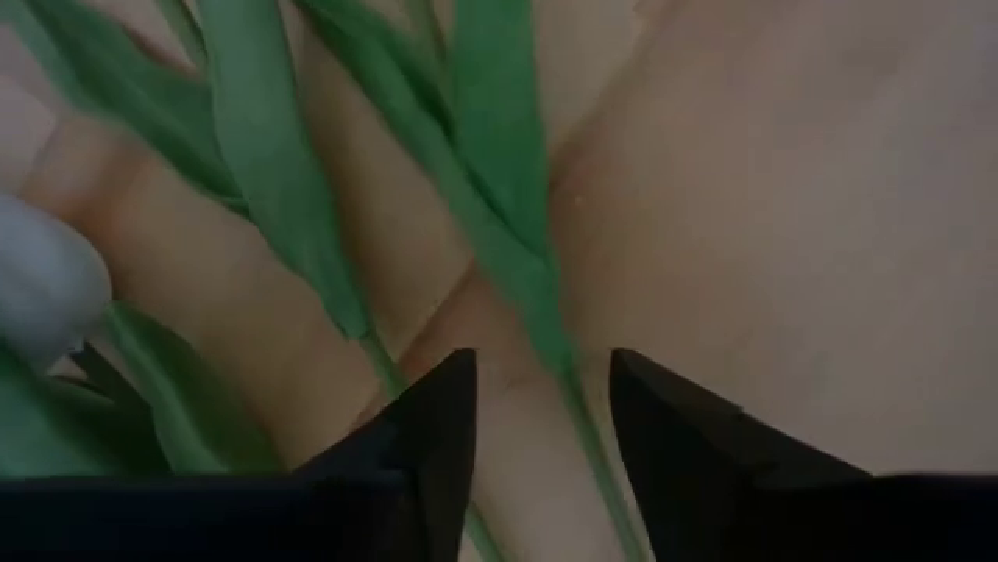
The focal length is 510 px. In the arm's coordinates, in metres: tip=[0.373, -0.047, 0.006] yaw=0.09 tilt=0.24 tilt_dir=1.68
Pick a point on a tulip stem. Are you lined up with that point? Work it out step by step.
Tulip stem: at (576, 409)
Spot straight below the gripper: (545, 360)
Error right in the picture ≈ 0.008 m
Error up in the picture ≈ -0.014 m
Picture right, in the arm's axes = (cos(yaw), sin(yaw)) = (cos(0.09), sin(0.09)) = (0.996, 0.090)
Picture up, in the arm's axes = (-sin(yaw), cos(yaw)) = (-0.090, 0.996)
Move = error right × picture right + error up × picture up = 0.008 × (0.996, 0.090) + (-0.014) × (-0.090, 0.996) = (0.009, -0.013) m
Goal = tip + move = (0.373, -0.047) + (0.009, -0.013) = (0.382, -0.060) m
Distance to move = √(0.009² + (-0.013)²) = 0.016 m
Lined up (within 0.02 m)? 0.016 < 0.02, so yes
